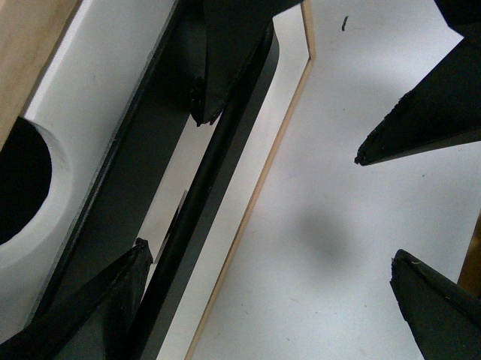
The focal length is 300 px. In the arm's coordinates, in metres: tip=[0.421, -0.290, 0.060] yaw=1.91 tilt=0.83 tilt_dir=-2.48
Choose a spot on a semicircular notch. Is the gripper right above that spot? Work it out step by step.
Semicircular notch: at (22, 180)
Spot straight below the gripper: (309, 256)
Gap right in the image ~ -0.067 m
Gap up in the image ~ 0.018 m
Image right, in the arm's axes = (cos(yaw), sin(yaw)) = (cos(1.91), sin(1.91)) = (-0.333, 0.943)
Image up, in the arm's axes = (-sin(yaw), cos(yaw)) = (-0.943, -0.333)
Move = gap right * image right + gap up * image up = -0.067 * (-0.333, 0.943) + 0.018 * (-0.943, -0.333) = (0.005, -0.069) m
Target = tip + move = (0.421, -0.290) + (0.005, -0.069) = (0.426, -0.359) m
Distance to move = sqrt(0.005**2 + (-0.069)**2) = 0.069 m
Lined up (within 0.02 m)? 0.069 >= 0.02, so no
